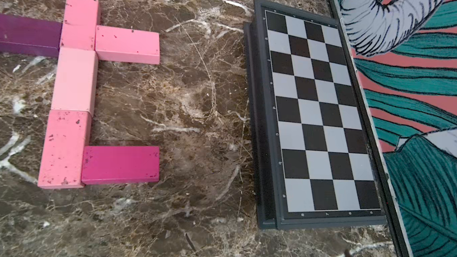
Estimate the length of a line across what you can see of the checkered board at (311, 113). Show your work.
Real size ≈ 24.6 cm
Opposite edges: (300, 10), (324, 225)
Size in the image = √((324 − 300)² + (225 − 10)²) = 216 px
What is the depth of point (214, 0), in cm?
30.6
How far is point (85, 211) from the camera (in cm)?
18.8
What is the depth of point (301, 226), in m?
0.207
